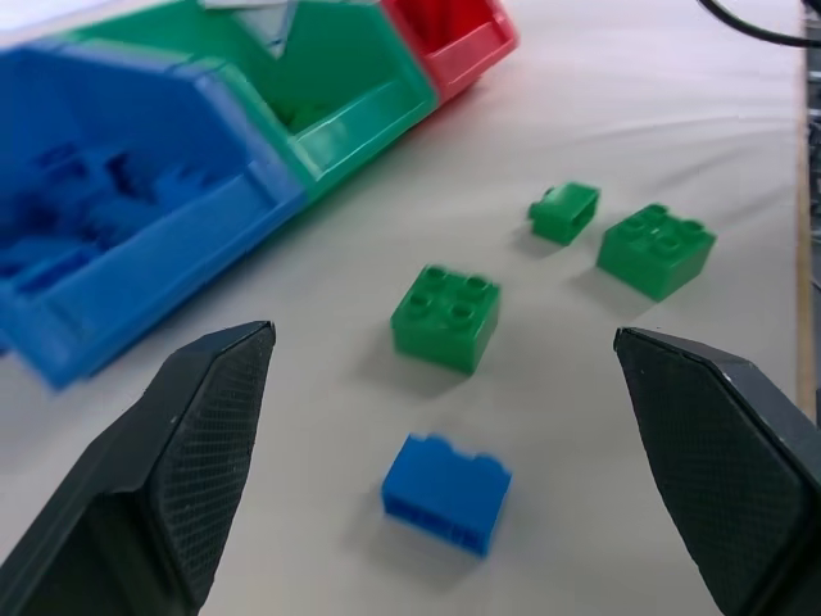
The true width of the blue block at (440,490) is 0.03 m.
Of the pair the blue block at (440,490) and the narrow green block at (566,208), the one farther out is the narrow green block.
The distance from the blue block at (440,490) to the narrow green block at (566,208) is 0.15 m.
